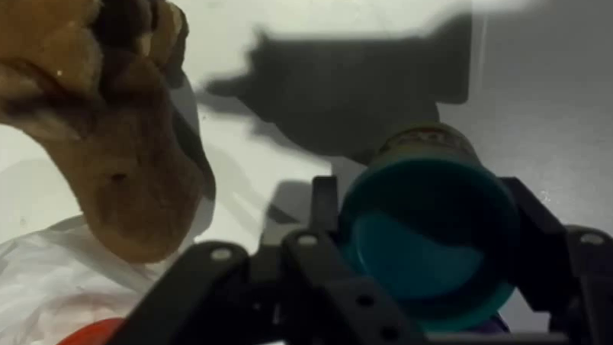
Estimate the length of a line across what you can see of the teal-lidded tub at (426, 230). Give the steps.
True size ≈ 4.9 cm
Edges: (366, 166), (512, 291)
Size in the image = √((512 - 366)² + (291 - 166)²) = 192 px
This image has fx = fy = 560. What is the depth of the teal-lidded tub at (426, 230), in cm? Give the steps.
Distance from the camera = focal length × true size / size in the image = 560 × 4.9 / 192 = 14.3 cm
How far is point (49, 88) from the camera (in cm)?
15.9
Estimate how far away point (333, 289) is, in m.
0.099
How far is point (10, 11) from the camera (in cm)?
15.4
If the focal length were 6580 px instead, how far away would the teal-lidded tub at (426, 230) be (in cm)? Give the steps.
Distance from the camera = focal length × true size / size in the image = 6580 × 4.9 / 192 = 167.9 cm
